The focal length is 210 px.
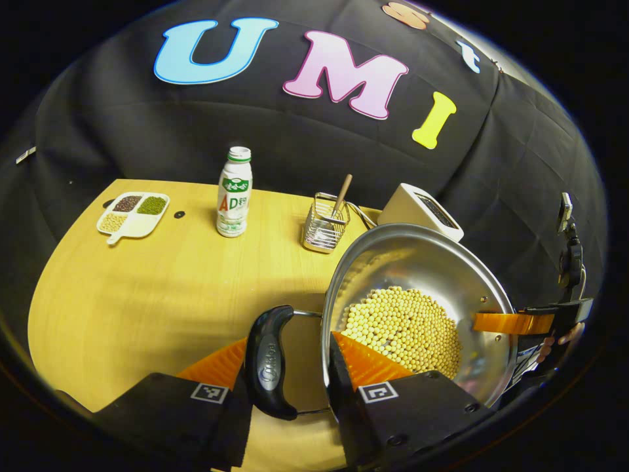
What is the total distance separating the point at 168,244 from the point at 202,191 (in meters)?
0.235

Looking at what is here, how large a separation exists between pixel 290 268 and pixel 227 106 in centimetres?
50.1

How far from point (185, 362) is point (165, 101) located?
667mm

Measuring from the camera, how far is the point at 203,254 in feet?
1.180

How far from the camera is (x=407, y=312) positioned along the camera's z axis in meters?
0.230

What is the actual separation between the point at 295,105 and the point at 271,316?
59.3 cm

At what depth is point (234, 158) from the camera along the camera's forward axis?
1.033ft

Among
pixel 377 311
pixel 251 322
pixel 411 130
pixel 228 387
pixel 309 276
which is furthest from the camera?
pixel 411 130

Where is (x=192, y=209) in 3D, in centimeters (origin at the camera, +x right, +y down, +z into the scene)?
(-29.4, -7.6, 44.5)

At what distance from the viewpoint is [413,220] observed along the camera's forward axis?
0.476 m

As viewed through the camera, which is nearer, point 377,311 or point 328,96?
point 377,311

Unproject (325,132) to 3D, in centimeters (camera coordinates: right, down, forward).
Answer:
(4.2, -35.2, 56.1)

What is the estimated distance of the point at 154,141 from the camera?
40.2cm

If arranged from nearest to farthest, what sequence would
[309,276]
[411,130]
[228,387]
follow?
[228,387], [309,276], [411,130]

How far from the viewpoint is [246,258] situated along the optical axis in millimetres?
386

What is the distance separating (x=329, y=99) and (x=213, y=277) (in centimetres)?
59.9

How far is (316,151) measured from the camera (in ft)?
1.950

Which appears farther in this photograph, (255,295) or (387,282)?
(255,295)

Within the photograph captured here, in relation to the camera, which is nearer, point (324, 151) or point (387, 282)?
point (387, 282)

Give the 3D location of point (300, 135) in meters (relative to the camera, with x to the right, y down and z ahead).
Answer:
(-0.034, -0.335, 0.549)

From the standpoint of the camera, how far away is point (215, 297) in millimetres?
302

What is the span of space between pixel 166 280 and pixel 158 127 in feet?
1.553

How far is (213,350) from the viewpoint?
0.761 ft
